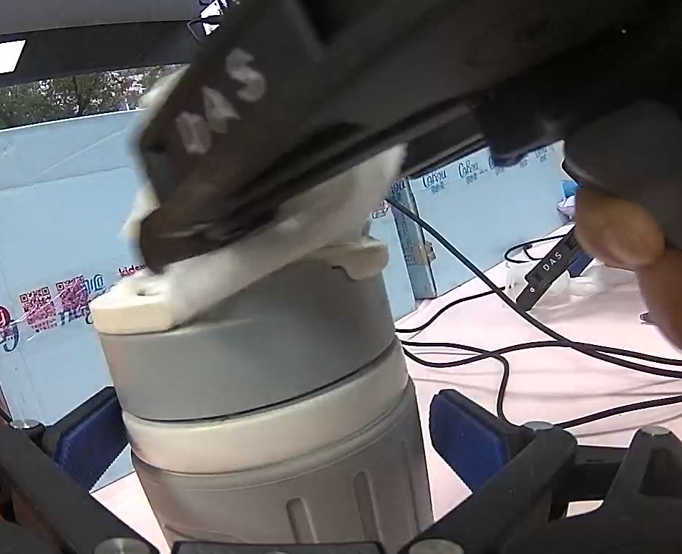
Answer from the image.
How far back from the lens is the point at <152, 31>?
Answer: 368.5 cm
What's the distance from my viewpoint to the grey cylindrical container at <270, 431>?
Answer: 10.1 cm
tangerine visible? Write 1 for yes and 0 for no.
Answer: 0
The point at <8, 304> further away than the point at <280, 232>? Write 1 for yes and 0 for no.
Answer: 1
